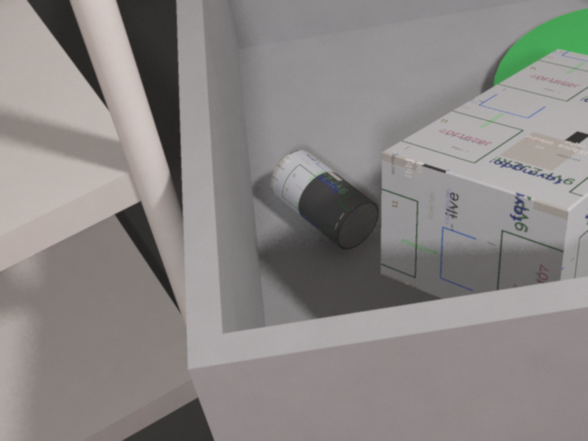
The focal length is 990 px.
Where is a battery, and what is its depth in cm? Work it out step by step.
Position in the image: (325, 199)
Edge pixels: (280, 162), (369, 235)
Span in the image = sqrt((369 - 280)^2 + (235 - 162)^2) = 115 px
True span: about 6.9 cm
Distance = focal length * true span / span in the image = 990 * 6.9 / 115 = 59.4 cm
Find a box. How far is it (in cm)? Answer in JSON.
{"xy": [494, 187], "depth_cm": 41.9}
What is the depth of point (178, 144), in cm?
66.9
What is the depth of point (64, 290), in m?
0.57
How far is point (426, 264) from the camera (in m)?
0.46
